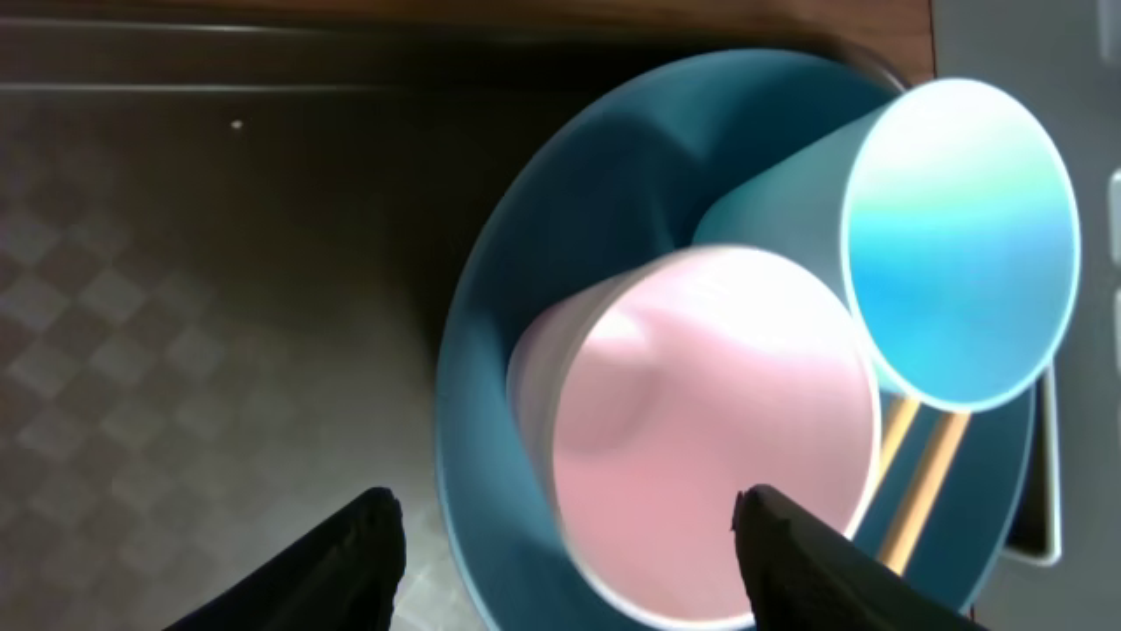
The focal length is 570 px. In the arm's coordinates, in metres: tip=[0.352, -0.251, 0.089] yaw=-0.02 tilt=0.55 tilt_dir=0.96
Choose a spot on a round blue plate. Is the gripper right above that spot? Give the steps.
Round blue plate: at (617, 186)
Going straight down, the gripper lands at: (485, 438)
Offset right in the image ≈ 0.045 m
Offset up in the image ≈ 0.075 m
Image right, in the arm's axes = (cos(yaw), sin(yaw)) = (cos(-0.02), sin(-0.02)) = (1.000, -0.020)
Image up, in the arm's axes = (-sin(yaw), cos(yaw)) = (0.020, 1.000)
Move = offset right × image right + offset up × image up = 0.045 × (1.000, -0.020) + 0.075 × (0.020, 1.000) = (0.046, 0.074) m
Target = tip + move = (0.352, -0.251) + (0.046, 0.074) = (0.398, -0.177) m
Length of the move = √(0.046² + 0.074²) = 0.087 m
Lined up (within 0.02 m)? 0.087 ≥ 0.02, so no
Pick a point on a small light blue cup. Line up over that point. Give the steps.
Small light blue cup: at (916, 207)
Going straight down, the gripper lands at: (485, 438)
Offset right in the image ≈ 0.122 m
Offset up in the image ≈ 0.065 m
Image right, in the arm's axes = (cos(yaw), sin(yaw)) = (cos(-0.02), sin(-0.02)) = (1.000, -0.020)
Image up, in the arm's axes = (-sin(yaw), cos(yaw)) = (0.020, 1.000)
Move = offset right × image right + offset up × image up = 0.122 × (1.000, -0.020) + 0.065 × (0.020, 1.000) = (0.123, 0.063) m
Target = tip + move = (0.352, -0.251) + (0.123, 0.063) = (0.475, -0.188) m
Length of the move = √(0.123² + 0.063²) = 0.138 m
Lined up already (within 0.02 m)? 0.138 ≥ 0.02, so no
